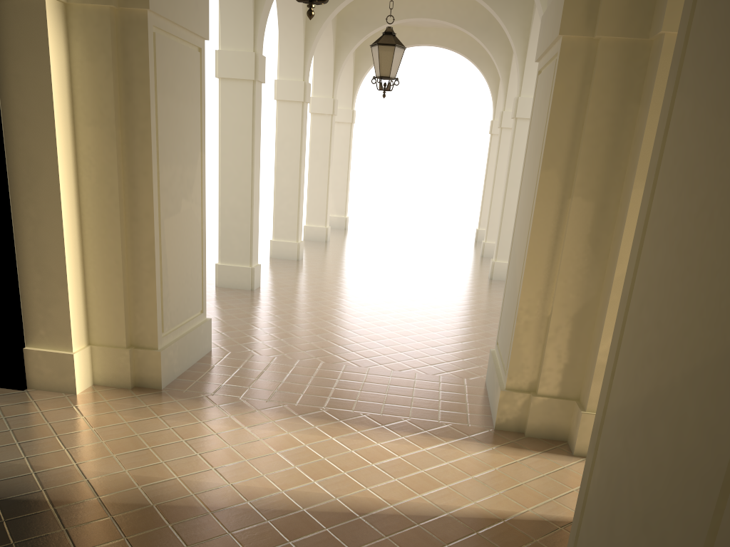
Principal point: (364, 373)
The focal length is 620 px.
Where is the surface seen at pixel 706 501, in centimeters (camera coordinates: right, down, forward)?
(97, 37, 177)

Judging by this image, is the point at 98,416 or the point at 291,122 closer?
the point at 98,416

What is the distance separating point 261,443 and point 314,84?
48.3ft

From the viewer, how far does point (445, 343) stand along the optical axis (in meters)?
9.19

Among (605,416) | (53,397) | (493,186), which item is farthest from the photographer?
(493,186)

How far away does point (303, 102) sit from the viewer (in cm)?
1411

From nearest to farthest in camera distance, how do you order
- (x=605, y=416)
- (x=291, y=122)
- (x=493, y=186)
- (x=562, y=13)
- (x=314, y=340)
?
(x=605, y=416) < (x=562, y=13) < (x=314, y=340) < (x=291, y=122) < (x=493, y=186)

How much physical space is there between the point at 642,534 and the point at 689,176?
1266 millimetres

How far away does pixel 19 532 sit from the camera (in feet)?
13.4

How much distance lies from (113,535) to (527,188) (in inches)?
193

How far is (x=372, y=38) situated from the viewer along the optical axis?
2042 cm

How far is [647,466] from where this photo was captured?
2.24 m

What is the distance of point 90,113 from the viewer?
5760 millimetres

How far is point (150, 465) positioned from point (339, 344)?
13.4 feet

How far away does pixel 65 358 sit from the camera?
6.20 meters

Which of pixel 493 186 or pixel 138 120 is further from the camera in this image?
pixel 493 186

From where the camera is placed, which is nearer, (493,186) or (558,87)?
(558,87)

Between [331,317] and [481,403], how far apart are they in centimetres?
387

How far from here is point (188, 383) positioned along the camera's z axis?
6.85 m

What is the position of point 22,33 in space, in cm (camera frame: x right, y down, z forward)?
(-292, -289, 532)

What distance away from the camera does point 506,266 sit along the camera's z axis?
14634 mm

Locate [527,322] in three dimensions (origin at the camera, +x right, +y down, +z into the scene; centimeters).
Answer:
(155, -49, 598)

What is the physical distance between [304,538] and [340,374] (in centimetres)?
345
